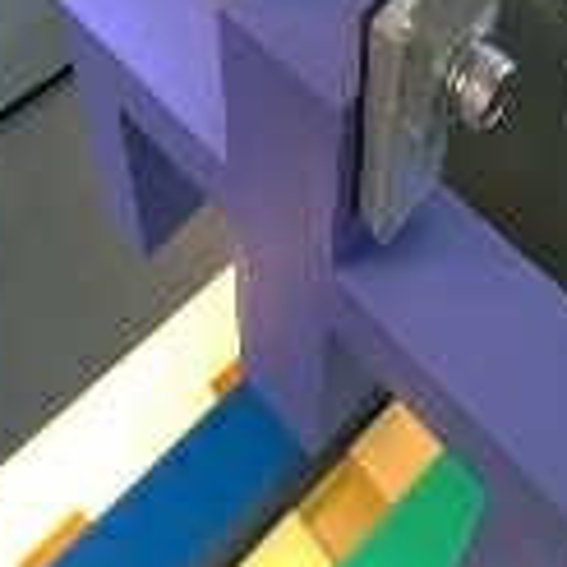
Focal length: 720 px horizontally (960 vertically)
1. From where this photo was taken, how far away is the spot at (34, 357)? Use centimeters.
About 41.5 centimeters.
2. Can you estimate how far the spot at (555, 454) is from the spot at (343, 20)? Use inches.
About 2.8 inches.
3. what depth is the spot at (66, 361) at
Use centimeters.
About 41.2 centimeters.
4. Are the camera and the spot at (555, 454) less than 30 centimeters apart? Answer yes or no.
Yes.
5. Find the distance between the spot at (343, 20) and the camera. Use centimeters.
About 13.2 centimeters.
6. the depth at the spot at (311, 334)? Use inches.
About 6.7 inches.
